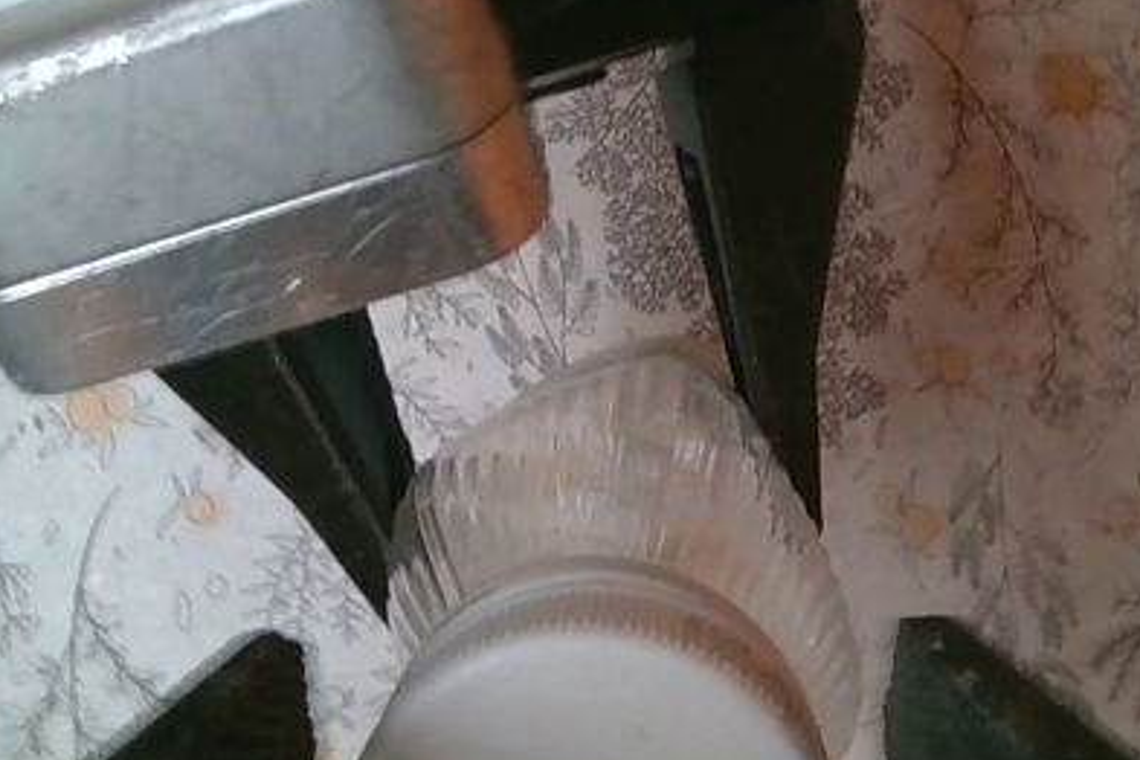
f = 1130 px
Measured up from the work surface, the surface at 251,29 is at 10.2 inches.
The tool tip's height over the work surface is 8.9 inches.
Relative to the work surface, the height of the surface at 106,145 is 10.1 inches.
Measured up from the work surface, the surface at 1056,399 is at 0.0 inches.
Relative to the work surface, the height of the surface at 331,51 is 10.2 inches.
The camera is 12.8 inches above the work surface.
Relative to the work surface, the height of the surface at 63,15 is 10.1 inches.
